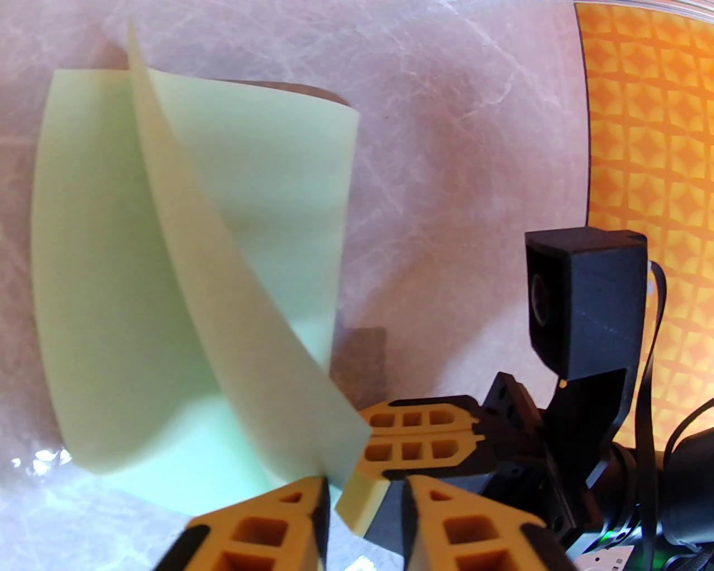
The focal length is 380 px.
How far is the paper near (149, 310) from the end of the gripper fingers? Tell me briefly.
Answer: 64mm from the fingertips.
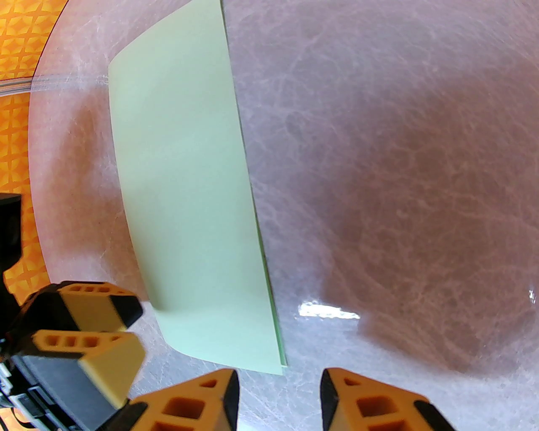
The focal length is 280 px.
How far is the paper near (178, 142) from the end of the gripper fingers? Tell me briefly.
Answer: 114mm from the fingertips.
